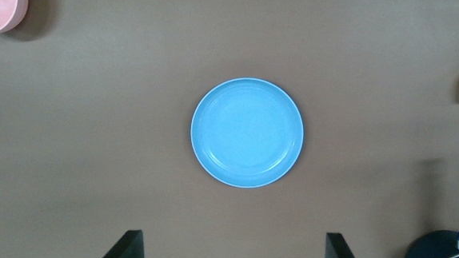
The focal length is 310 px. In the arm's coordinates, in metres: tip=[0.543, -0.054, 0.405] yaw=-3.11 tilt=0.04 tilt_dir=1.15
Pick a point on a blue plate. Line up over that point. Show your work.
Blue plate: at (247, 132)
Going straight down, the gripper lands at: (253, 126)
Error right in the picture: about -0.012 m
Error up in the picture: about -0.012 m
Picture right, in the arm's axes = (cos(yaw), sin(yaw)) = (cos(-3.11), sin(-3.11)) = (-1.000, -0.032)
Picture up, in the arm's axes = (-sin(yaw), cos(yaw)) = (0.032, -1.000)
Move = error right * picture right + error up * picture up = -0.012 * (-1.000, -0.032) + (-0.012) * (0.032, -1.000) = (0.012, 0.012) m
New position = tip + move = (0.543, -0.054) + (0.012, 0.012) = (0.555, -0.042) m
Length of the move = sqrt(0.012^2 + 0.012^2) = 0.017 m
Lined up before the move (within 0.02 m)? 0.017 < 0.02, so yes
